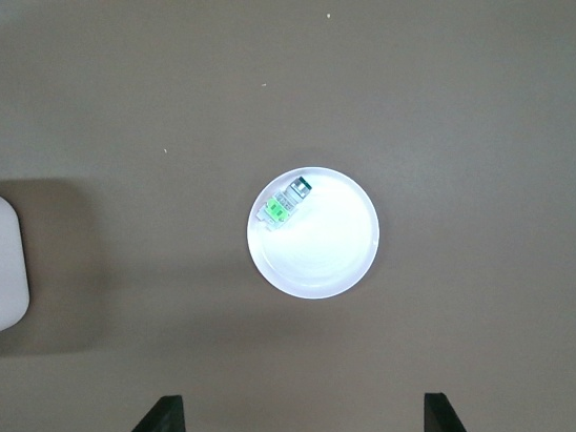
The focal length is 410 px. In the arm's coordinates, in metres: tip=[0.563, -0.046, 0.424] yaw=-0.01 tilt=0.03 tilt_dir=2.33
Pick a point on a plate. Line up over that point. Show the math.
Plate: pixel (313, 258)
Going straight down, the gripper lands at: (327, 267)
Error right in the picture ≈ -0.019 m
Error up in the picture ≈ 0.014 m
Picture right, in the arm's axes = (cos(yaw), sin(yaw)) = (cos(-0.01), sin(-0.01)) = (1.000, -0.010)
Picture up, in the arm's axes = (-sin(yaw), cos(yaw)) = (0.010, 1.000)
Move = error right × picture right + error up × picture up = -0.019 × (1.000, -0.010) + 0.014 × (0.010, 1.000) = (-0.019, 0.014) m
New position = tip + move = (0.563, -0.046) + (-0.019, 0.014) = (0.544, -0.032) m
Length of the move = √((-0.019)² + 0.014²) = 0.024 m
Lined up to begin with (within 0.02 m)? 0.024 ≥ 0.02, so no
